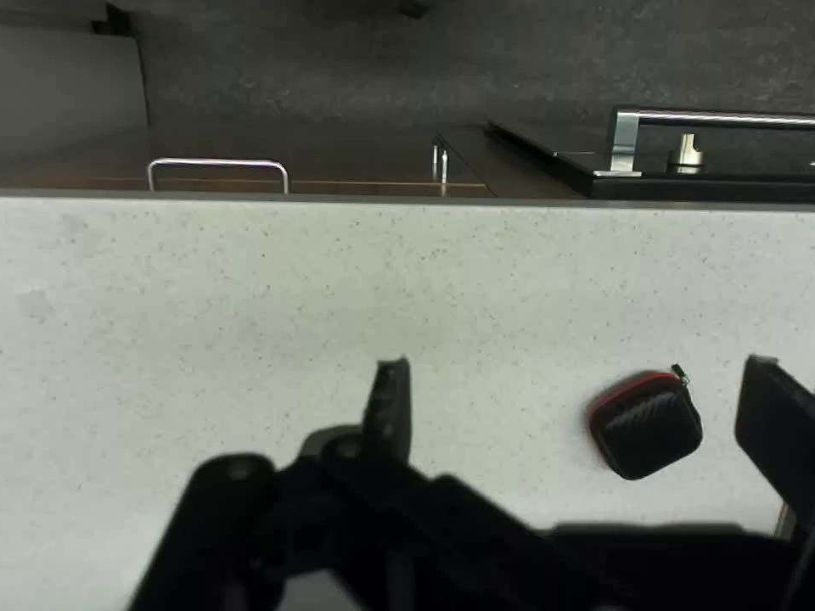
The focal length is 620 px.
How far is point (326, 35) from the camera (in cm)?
128.5
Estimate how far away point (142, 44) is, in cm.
125.0
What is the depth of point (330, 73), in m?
1.311
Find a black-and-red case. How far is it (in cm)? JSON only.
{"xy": [646, 425], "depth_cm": 44.8}
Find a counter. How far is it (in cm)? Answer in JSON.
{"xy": [203, 340], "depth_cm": 41.6}
